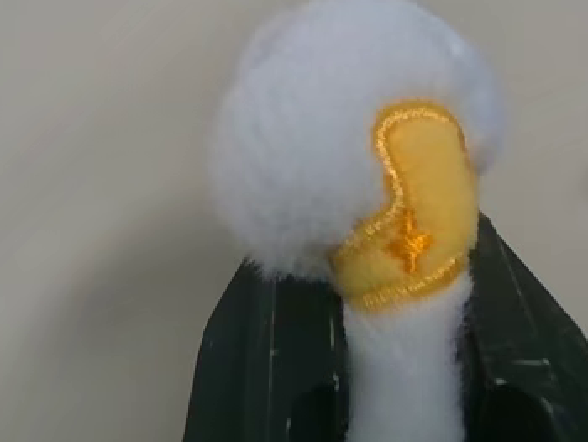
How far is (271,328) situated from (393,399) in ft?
0.046

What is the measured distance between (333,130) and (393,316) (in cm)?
2.0

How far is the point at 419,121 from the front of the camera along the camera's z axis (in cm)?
6.6

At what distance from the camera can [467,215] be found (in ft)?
0.225

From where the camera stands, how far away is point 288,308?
70 mm

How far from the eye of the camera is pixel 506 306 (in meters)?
0.068

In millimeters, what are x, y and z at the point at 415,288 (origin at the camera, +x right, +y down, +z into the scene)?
(12, 7, 66)

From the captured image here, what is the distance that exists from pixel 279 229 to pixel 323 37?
22 millimetres

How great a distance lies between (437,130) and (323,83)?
0.013 m

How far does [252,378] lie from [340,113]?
2.7 cm

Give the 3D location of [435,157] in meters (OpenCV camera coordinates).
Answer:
(0.014, -0.007, 0.066)

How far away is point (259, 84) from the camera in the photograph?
6.9cm

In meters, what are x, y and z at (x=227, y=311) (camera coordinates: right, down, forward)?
(-0.007, 0.010, 0.071)

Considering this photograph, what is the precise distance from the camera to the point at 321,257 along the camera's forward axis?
0.225 feet

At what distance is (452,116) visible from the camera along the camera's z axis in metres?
0.069

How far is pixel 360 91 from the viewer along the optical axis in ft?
0.221

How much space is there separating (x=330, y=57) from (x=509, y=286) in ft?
0.103

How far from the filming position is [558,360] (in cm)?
6.4
